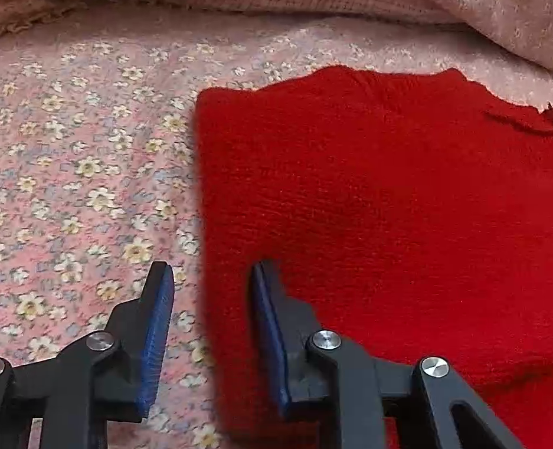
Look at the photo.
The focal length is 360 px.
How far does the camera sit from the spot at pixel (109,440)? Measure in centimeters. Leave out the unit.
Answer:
9.0
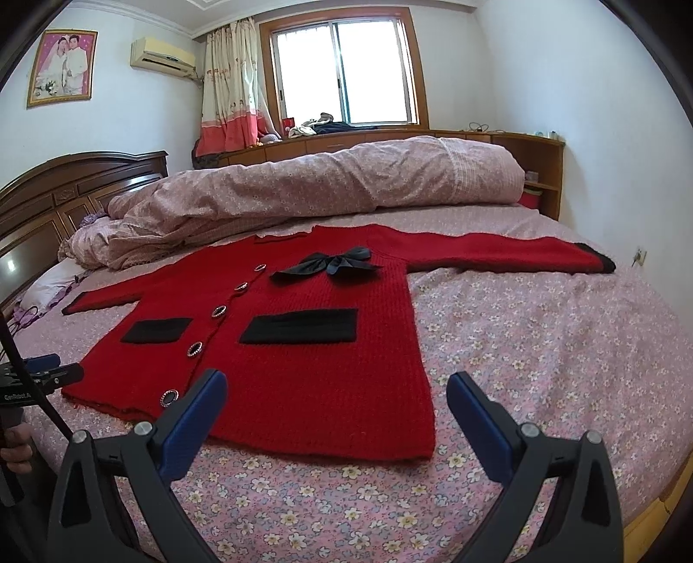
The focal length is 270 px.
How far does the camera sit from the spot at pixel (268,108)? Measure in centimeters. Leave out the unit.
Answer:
217.7
